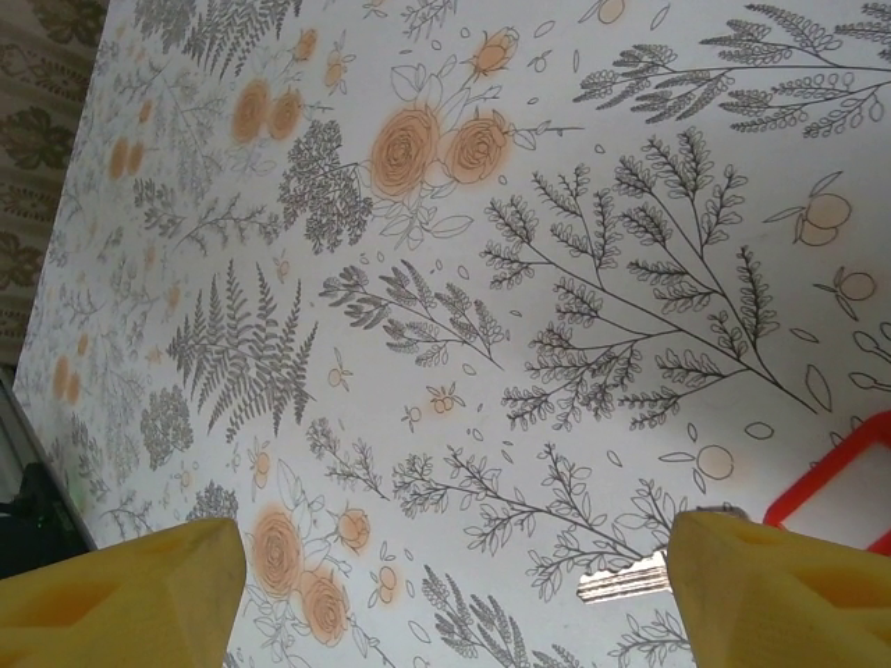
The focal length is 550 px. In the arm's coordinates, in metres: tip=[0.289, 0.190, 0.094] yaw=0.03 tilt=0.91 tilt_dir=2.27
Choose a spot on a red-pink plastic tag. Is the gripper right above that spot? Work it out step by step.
Red-pink plastic tag: pixel (824, 472)
Spot straight below the gripper: (632, 504)
Error right in the image ≈ 0.047 m
Error up in the image ≈ 0.009 m
Image right, in the arm's axes = (cos(yaw), sin(yaw)) = (cos(0.03), sin(0.03)) = (1.000, 0.030)
Image up, in the arm's axes = (-sin(yaw), cos(yaw)) = (-0.030, 1.000)
Move = error right × image right + error up × image up = 0.047 × (1.000, 0.030) + 0.009 × (-0.030, 1.000) = (0.047, 0.010) m
Goal = tip + move = (0.289, 0.190) + (0.047, 0.010) = (0.336, 0.200) m
Length of the move = √(0.047² + 0.010²) = 0.048 m
Lined up (within 0.02 m)? 0.048 ≥ 0.02, so no
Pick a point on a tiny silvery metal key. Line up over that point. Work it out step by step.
Tiny silvery metal key: pixel (623, 576)
Spot straight below the gripper: (632, 504)
Error right in the image ≈ -0.006 m
Error up in the image ≈ -0.020 m
Image right, in the arm's axes = (cos(yaw), sin(yaw)) = (cos(0.03), sin(0.03)) = (1.000, 0.030)
Image up, in the arm's axes = (-sin(yaw), cos(yaw)) = (-0.030, 1.000)
Move = error right × image right + error up × image up = -0.006 × (1.000, 0.030) + (-0.020) × (-0.030, 1.000) = (-0.005, -0.020) m
Goal = tip + move = (0.289, 0.190) + (-0.005, -0.020) = (0.284, 0.170) m
Length of the move = √((-0.005)² + (-0.020)²) = 0.021 m
Already lined up (within 0.02 m)? 0.021 ≥ 0.02, so no
